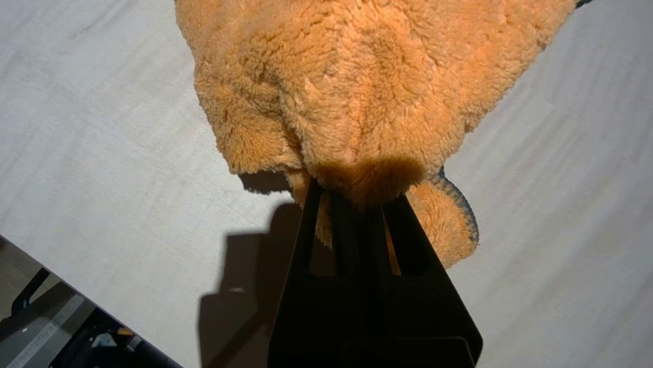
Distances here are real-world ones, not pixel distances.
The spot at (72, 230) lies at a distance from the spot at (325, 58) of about 151 mm.
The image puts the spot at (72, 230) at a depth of 172 mm.
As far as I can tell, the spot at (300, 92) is 100 mm from the camera.
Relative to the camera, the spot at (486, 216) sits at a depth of 182 mm.
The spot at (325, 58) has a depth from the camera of 96 mm.
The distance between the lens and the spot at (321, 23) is 96 mm.
